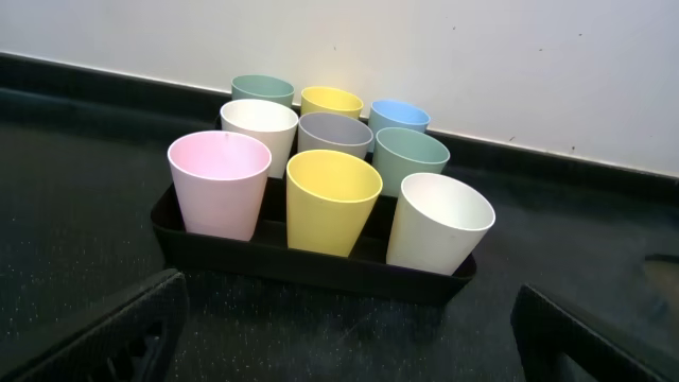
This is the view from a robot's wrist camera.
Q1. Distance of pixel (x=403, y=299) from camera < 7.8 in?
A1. no

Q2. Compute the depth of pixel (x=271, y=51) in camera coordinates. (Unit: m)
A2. approx. 0.455 m

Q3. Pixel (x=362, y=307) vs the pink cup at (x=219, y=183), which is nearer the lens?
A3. the pink cup at (x=219, y=183)

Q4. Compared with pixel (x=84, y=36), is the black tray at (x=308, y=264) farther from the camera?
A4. no

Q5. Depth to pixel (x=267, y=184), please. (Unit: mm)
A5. approx. 327 mm

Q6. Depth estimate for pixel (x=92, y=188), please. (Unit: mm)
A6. approx. 333 mm

